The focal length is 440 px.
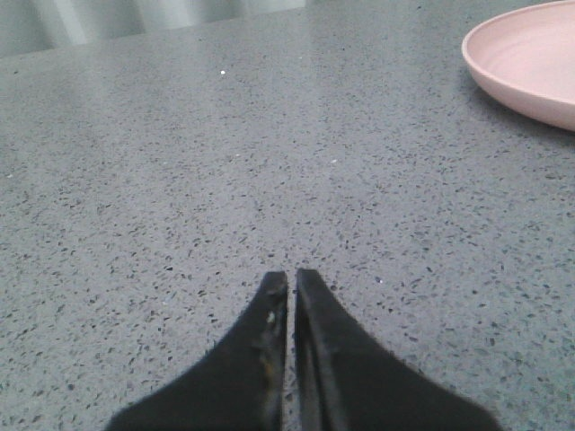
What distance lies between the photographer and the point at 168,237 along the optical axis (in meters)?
0.216

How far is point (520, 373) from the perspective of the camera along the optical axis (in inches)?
5.28

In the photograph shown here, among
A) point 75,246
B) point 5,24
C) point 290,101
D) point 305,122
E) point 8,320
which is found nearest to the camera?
point 8,320

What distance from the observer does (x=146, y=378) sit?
0.153m

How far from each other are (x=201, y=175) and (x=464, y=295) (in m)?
0.159

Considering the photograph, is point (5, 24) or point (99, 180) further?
point (5, 24)

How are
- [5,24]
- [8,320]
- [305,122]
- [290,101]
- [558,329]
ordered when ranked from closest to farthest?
[558,329]
[8,320]
[305,122]
[290,101]
[5,24]

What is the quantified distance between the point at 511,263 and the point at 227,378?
14.1cm

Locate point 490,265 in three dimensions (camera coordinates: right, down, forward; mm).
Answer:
(77, 26, 170)

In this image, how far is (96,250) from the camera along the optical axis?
216 mm

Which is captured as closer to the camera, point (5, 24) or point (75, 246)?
point (75, 246)

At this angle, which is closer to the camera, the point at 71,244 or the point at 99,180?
the point at 71,244

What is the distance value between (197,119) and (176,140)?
3.2 cm

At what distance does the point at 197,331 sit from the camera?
0.545ft

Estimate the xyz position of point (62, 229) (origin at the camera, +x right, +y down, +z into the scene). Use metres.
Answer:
(-0.119, 0.017, 0.236)

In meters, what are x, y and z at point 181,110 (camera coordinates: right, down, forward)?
(-0.083, -0.067, 0.345)

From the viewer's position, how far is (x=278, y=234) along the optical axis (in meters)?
0.204

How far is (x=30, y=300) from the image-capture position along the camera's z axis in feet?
0.638

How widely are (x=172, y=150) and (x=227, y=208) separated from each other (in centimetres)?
8.7

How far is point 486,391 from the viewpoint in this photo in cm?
13.2

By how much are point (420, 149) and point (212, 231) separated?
12.2cm

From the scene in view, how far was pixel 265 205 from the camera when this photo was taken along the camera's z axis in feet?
0.741

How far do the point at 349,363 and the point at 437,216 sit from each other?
14.1 cm
